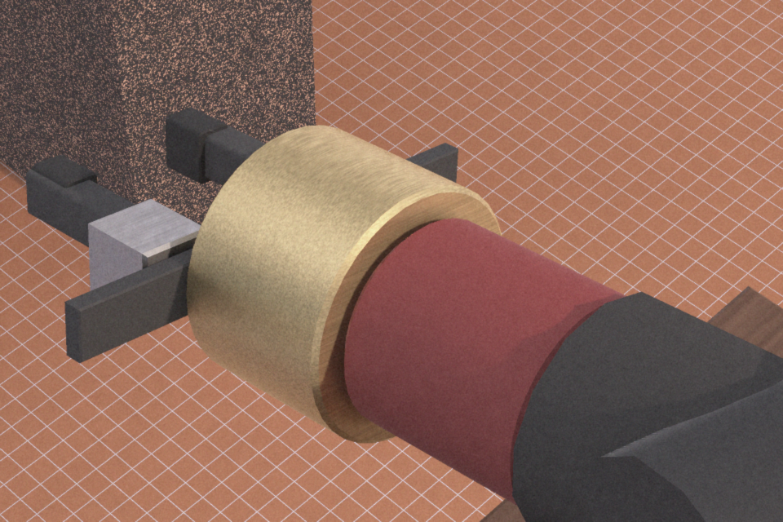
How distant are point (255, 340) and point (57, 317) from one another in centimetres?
136.5

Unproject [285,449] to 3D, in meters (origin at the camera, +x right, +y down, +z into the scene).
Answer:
(-0.087, 0.156, 1.762)

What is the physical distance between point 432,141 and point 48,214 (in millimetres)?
1441

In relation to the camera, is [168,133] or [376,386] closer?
[376,386]

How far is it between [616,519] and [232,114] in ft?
4.688

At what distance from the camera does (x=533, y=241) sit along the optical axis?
1917 millimetres

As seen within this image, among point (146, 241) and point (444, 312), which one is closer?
point (444, 312)

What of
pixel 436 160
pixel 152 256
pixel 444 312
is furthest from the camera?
pixel 436 160

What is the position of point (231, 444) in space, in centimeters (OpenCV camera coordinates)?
(-13.3, 15.2, 176.5)

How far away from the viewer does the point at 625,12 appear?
6.966 ft

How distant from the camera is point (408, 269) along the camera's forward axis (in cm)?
49.8

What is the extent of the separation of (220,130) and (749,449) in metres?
0.227

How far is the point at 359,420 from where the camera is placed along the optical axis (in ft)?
1.718

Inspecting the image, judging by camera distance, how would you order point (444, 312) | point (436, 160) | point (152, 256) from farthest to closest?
point (436, 160) > point (152, 256) > point (444, 312)

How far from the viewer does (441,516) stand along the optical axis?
1717mm

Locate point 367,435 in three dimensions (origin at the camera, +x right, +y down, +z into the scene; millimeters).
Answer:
(-6, 43, 528)

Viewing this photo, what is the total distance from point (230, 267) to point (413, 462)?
1248 millimetres

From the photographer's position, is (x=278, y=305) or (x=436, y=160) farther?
(x=436, y=160)

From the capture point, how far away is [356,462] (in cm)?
175.3

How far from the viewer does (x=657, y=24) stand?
2111 mm

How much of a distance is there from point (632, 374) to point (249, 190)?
4.58 inches

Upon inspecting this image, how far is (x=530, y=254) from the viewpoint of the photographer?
50.2cm

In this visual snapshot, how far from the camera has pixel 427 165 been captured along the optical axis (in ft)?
1.918
